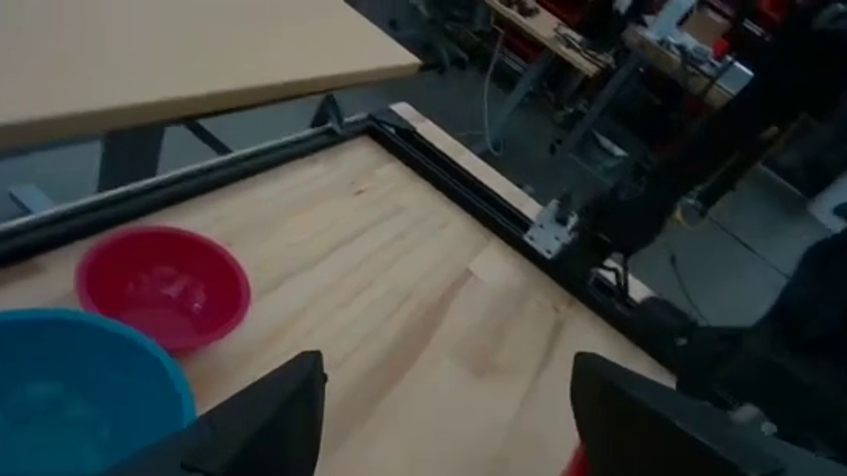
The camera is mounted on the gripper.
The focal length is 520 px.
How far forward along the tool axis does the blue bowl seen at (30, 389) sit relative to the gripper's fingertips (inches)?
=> 6.7
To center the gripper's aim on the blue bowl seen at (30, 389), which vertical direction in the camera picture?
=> down
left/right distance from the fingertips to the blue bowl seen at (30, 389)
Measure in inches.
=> left 9.5
